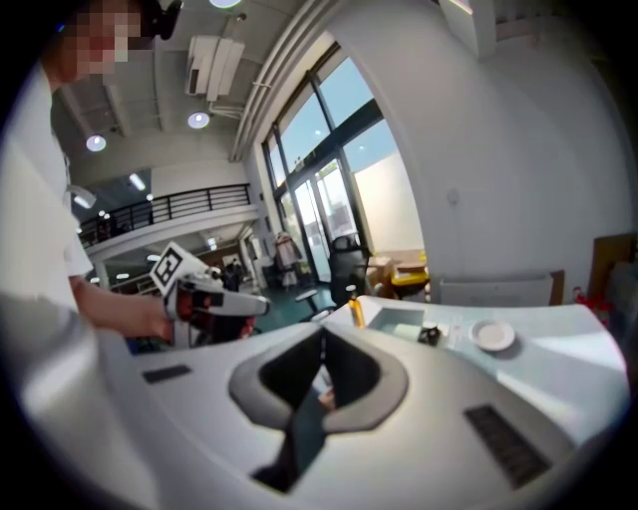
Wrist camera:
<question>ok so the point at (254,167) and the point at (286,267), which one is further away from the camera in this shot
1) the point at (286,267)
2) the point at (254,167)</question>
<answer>2)</answer>
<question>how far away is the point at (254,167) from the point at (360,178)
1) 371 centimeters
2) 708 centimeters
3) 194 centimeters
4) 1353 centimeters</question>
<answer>1)</answer>
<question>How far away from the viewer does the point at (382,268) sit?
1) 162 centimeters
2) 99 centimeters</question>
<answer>1)</answer>
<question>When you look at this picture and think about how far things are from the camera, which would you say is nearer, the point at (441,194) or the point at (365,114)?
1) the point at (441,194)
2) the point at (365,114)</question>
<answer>1)</answer>
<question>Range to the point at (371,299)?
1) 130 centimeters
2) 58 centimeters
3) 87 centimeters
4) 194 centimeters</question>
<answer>3)</answer>
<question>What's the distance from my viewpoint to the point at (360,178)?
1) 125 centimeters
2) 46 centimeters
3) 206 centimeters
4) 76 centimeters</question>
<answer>3)</answer>
